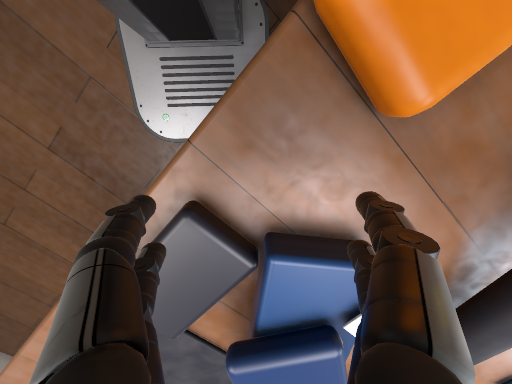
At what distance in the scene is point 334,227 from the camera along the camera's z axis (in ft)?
0.729

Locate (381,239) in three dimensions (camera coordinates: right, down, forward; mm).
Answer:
(49, 18, 74)

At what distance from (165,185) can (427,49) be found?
23.4cm

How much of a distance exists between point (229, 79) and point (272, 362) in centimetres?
69.2

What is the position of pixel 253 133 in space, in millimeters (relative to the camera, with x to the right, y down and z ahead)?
(-2, -57, 185)

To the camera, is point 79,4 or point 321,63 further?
point 79,4

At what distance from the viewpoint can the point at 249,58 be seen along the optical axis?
600 millimetres

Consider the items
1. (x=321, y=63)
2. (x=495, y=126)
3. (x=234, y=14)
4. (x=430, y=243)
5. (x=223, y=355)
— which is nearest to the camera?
(x=430, y=243)

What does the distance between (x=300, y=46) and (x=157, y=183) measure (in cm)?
18.5

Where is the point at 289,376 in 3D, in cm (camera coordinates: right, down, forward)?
(3.2, 17.9, 18.5)

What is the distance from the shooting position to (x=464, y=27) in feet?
0.389

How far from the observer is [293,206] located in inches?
8.34

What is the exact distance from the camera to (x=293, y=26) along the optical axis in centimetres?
15.7

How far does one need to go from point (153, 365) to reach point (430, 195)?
0.277 metres

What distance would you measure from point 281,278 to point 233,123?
154 millimetres

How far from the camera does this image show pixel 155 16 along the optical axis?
43.6cm

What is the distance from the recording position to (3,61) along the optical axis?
0.795 meters

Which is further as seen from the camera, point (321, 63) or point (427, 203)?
point (427, 203)

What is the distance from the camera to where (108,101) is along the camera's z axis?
2.806ft

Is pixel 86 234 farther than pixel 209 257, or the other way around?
pixel 86 234

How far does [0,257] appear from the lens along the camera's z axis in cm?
111.7

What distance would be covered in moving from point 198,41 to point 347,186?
63.2cm

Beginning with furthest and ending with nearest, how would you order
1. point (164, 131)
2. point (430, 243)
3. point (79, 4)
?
point (79, 4), point (164, 131), point (430, 243)
